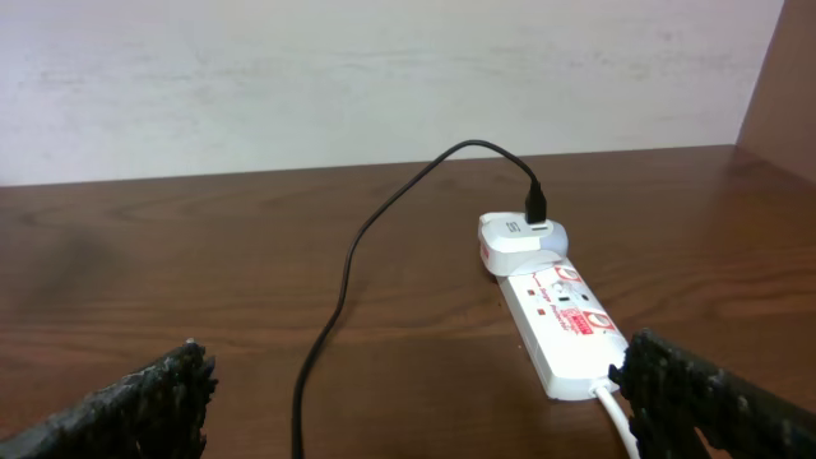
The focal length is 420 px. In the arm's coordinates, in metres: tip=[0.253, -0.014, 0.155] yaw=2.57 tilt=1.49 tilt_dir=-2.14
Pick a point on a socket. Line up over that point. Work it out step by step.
Socket: pixel (560, 324)
Spot straight below the gripper: below the image
Offset right in the image ≈ 0.107 m
Offset up in the image ≈ 0.161 m
Image right, in the arm's axes = (cos(yaw), sin(yaw)) = (cos(2.57), sin(2.57)) = (-0.841, 0.541)
Image up, in the arm's axes = (-sin(yaw), cos(yaw)) = (-0.541, -0.841)
Move = offset right · image right + offset up · image up = 0.107 · (-0.841, 0.541) + 0.161 · (-0.541, -0.841) = (-0.177, -0.078) m
New position = tip + move = (0.253, -0.014) + (-0.177, -0.078) = (0.076, -0.092) m
Length of the move = √((-0.177)² + (-0.078)²) = 0.193 m
Lined up to begin with (within 0.02 m)? 0.193 ≥ 0.02, so no
